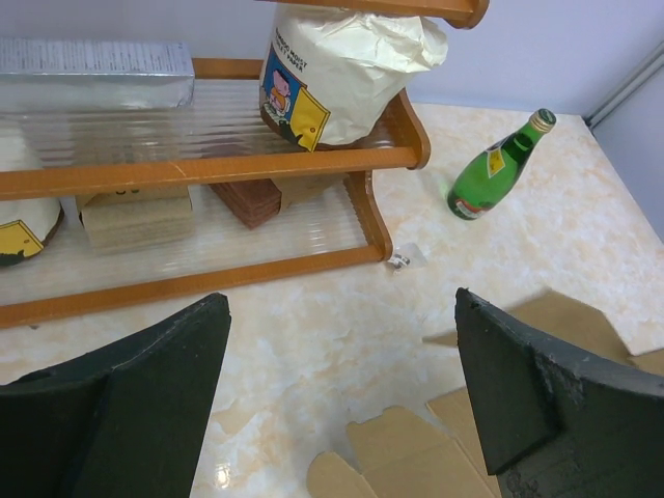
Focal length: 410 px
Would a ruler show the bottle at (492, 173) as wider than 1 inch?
yep
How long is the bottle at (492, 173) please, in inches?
7.3
